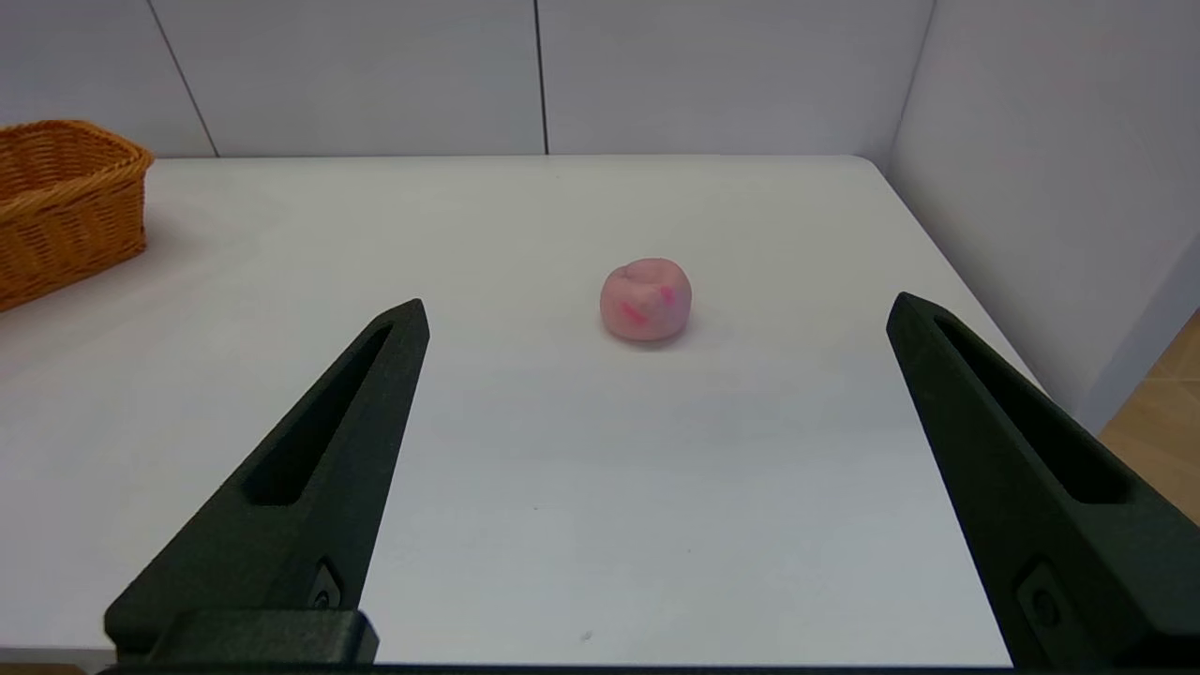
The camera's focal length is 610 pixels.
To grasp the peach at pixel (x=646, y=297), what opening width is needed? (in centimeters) 6.2
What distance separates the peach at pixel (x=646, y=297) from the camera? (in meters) 0.391
